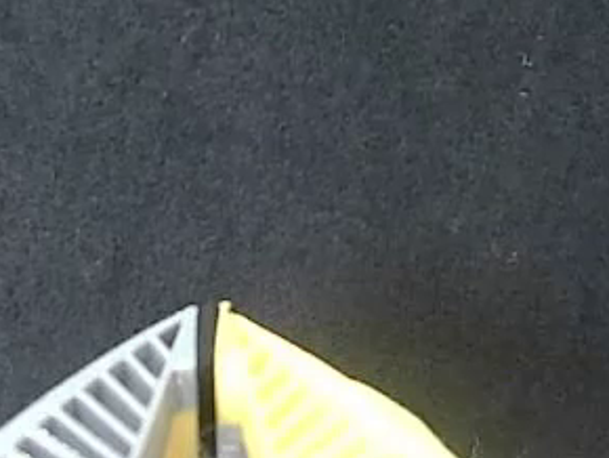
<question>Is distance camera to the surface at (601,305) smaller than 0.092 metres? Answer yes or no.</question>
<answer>no</answer>
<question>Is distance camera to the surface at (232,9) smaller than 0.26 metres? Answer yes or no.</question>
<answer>yes</answer>
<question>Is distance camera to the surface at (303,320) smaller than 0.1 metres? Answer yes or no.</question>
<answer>no</answer>
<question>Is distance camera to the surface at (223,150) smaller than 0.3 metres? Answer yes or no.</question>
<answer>yes</answer>
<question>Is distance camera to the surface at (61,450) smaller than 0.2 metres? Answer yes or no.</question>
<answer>yes</answer>
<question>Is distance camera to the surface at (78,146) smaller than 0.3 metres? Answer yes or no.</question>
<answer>yes</answer>
